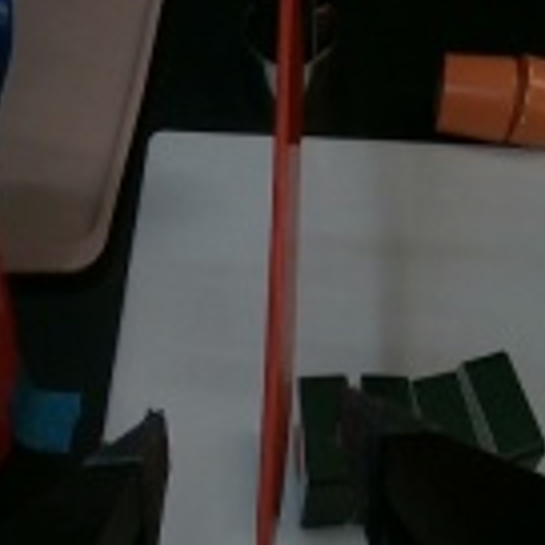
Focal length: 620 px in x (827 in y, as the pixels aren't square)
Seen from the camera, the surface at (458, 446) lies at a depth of 4.3 in.
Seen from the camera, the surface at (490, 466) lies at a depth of 4.0 in.
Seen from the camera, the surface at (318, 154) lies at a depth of 14.9 in.
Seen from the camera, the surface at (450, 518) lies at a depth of 3.5 in.
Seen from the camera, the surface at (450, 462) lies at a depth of 4.0 in.
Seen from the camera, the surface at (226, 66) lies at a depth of 16.4 in.
